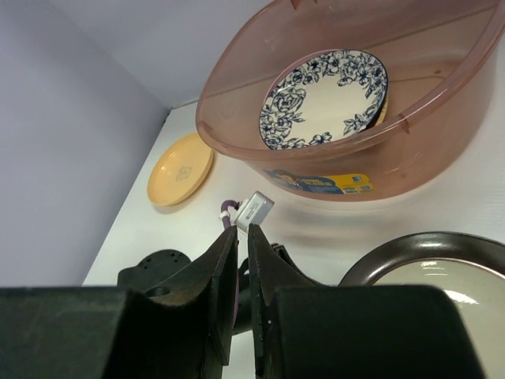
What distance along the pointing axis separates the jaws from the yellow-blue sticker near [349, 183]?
Measured along the approach axis, the fingertips are short of the yellow-blue sticker near [349, 183] by 16.0 cm.
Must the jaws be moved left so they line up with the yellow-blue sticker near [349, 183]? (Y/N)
N
